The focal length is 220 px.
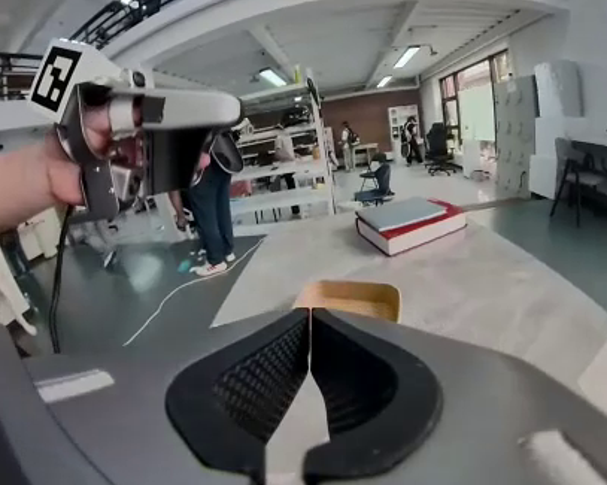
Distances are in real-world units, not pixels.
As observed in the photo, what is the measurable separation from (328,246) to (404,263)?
8.26 inches

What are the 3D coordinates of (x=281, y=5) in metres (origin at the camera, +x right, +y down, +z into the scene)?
(-0.233, -2.142, 1.358)

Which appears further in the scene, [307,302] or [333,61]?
[333,61]

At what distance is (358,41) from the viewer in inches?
106.83

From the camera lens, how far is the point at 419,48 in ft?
8.093

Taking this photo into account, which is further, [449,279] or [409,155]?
[409,155]

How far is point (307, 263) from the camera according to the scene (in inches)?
22.17

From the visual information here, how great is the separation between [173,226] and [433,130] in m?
5.854

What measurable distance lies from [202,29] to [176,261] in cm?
251.2

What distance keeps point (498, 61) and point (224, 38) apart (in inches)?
187.32

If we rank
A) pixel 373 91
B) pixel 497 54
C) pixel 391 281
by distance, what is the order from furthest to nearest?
pixel 373 91 → pixel 497 54 → pixel 391 281

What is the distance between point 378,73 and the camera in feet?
13.747

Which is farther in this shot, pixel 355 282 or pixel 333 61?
pixel 333 61

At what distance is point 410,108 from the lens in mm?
4688

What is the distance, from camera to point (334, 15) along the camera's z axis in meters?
1.938

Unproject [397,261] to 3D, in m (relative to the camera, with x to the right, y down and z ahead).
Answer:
(0.212, 0.048, 0.492)

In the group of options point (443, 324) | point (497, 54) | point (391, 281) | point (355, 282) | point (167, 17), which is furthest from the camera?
point (497, 54)

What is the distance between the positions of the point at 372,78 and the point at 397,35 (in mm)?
2406

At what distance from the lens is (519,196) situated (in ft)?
7.919

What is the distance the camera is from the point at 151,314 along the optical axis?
1.594 m

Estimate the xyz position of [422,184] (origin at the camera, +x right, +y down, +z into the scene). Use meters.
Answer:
(2.435, -1.119, 4.107)

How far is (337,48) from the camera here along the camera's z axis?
2.959 metres

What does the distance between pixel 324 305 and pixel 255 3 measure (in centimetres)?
255.8
